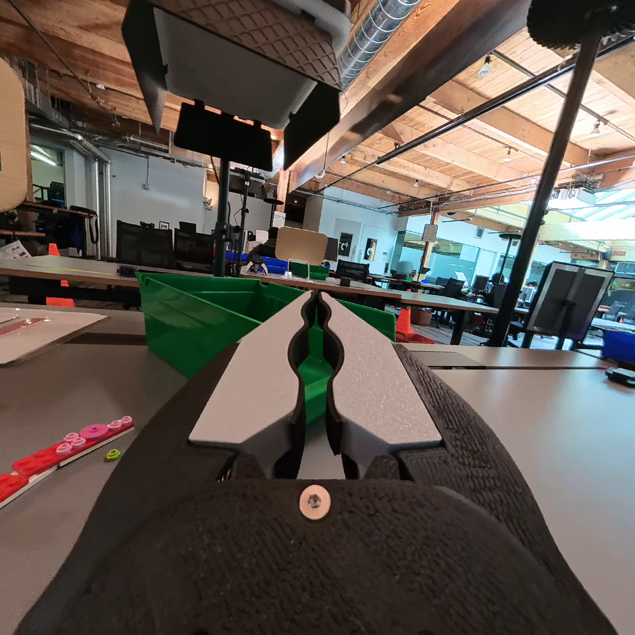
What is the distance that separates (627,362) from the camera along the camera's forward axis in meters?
0.932

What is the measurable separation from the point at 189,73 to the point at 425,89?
100.67 inches

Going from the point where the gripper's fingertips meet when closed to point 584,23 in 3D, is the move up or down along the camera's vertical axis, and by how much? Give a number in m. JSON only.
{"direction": "up", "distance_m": 0.989}

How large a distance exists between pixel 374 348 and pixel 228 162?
0.572m

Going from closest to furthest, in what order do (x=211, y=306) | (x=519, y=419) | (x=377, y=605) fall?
1. (x=377, y=605)
2. (x=211, y=306)
3. (x=519, y=419)

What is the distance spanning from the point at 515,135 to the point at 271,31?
5.387 m

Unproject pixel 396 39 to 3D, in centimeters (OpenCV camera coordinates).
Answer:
(69.0, -243.3, 233.2)

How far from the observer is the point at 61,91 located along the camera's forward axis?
15.536 feet

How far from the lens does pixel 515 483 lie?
0.186ft

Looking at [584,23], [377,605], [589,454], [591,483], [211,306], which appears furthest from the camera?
[584,23]

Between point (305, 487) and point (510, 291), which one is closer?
point (305, 487)

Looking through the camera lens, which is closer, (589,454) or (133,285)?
(589,454)

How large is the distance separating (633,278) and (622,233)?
0.867 meters

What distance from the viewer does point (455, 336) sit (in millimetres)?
2880

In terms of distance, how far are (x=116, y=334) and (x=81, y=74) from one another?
6.214 metres

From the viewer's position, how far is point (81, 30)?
3100 millimetres

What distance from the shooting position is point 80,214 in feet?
15.311

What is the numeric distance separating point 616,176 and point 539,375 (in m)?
6.372

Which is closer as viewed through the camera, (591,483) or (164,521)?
(164,521)

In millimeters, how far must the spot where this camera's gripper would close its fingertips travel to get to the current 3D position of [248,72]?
415

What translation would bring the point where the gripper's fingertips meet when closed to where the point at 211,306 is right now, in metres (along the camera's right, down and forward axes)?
(-0.098, 0.003, 0.095)

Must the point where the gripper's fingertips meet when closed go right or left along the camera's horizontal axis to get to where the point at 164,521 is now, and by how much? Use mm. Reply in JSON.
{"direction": "left", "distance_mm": 27}

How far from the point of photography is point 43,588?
0.385ft

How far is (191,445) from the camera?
6.4cm

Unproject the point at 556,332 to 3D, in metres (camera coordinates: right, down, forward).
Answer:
(1.058, 0.068, 1.179)

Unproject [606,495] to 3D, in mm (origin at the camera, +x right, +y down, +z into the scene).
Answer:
(285, 175, 262)

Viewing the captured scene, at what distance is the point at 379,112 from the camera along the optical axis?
2.820 meters
